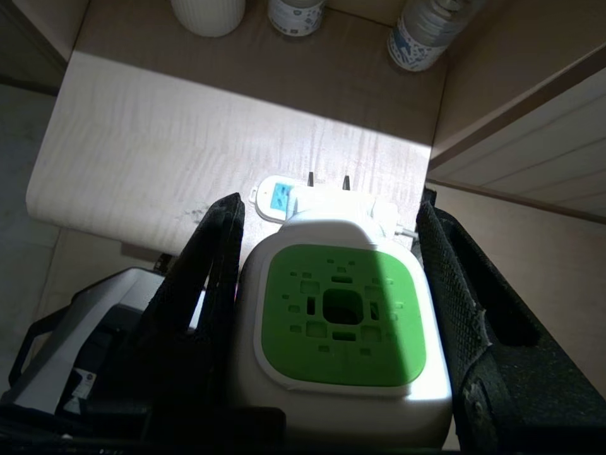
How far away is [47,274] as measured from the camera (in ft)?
3.940

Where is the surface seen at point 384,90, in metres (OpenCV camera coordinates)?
(0.106, -0.180, 0.533)

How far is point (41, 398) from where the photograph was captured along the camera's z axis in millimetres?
983

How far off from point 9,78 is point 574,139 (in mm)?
1480

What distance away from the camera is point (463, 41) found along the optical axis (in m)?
0.514

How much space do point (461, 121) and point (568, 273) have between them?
3.841ft

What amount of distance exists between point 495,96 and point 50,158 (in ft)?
1.642

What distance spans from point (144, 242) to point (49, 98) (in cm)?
102.8

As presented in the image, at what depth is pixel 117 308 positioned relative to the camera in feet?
3.345

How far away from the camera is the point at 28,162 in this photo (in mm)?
1209

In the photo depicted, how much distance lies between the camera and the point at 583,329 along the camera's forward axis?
133.6 centimetres

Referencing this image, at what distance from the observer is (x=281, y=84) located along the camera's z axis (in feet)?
1.711

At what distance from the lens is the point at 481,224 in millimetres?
1350

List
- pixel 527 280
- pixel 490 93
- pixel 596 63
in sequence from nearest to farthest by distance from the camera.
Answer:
pixel 596 63, pixel 490 93, pixel 527 280

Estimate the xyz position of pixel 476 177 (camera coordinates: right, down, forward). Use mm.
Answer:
(508, -148, 1190)

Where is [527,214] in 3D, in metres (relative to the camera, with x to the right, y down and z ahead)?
(0.750, -0.044, 1.360)

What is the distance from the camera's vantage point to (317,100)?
524 mm

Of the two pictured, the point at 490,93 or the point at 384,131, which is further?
the point at 384,131

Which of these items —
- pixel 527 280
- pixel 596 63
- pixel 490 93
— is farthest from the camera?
pixel 527 280

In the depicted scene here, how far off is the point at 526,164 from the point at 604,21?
0.845 meters

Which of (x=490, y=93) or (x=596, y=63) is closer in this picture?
(x=596, y=63)

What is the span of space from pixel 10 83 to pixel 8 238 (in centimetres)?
46.9

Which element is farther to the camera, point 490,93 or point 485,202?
point 485,202
